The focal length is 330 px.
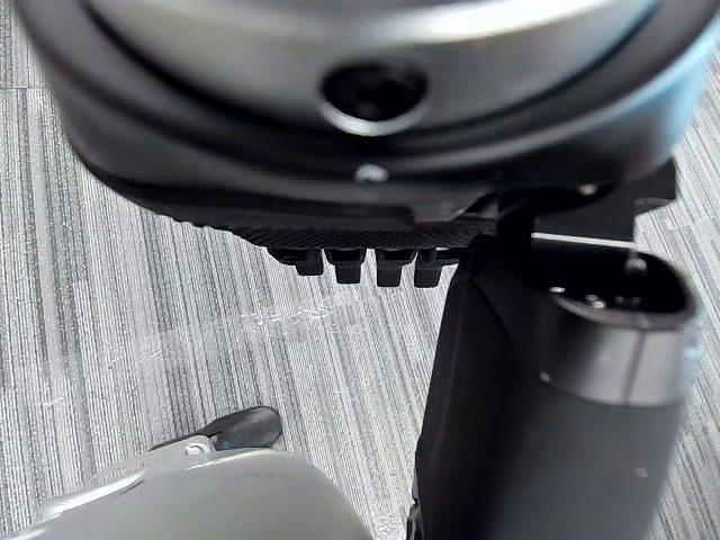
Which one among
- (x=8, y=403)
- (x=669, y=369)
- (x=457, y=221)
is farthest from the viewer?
(x=8, y=403)

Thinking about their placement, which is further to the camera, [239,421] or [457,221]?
[239,421]

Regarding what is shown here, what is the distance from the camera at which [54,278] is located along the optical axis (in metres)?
0.549

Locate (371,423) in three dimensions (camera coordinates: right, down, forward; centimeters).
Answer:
(-0.5, 23.7, 58.9)

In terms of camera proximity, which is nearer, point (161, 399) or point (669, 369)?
point (669, 369)

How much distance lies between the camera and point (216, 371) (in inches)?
22.07

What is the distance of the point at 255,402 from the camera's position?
56.3 centimetres

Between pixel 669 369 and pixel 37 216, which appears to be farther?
pixel 37 216

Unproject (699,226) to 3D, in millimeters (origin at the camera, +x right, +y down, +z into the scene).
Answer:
(805, -153, 825)

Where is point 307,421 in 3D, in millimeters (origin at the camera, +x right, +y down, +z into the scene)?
(-114, 227, 572)

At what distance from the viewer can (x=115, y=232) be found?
1.886 feet

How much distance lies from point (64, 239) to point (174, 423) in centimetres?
36.2

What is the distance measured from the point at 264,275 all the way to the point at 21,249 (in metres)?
0.396

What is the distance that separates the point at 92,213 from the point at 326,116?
71.9 centimetres

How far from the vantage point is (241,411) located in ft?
1.795

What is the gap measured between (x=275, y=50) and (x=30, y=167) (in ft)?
2.672

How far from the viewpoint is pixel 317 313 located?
23.88 inches

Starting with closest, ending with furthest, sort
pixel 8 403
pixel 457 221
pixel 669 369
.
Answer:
pixel 669 369 → pixel 457 221 → pixel 8 403

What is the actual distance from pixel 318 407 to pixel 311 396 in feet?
0.077

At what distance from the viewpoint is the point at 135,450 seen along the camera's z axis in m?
0.522

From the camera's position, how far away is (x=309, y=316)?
60.3cm

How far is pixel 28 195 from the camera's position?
56.7 cm

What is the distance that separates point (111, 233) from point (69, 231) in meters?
0.069
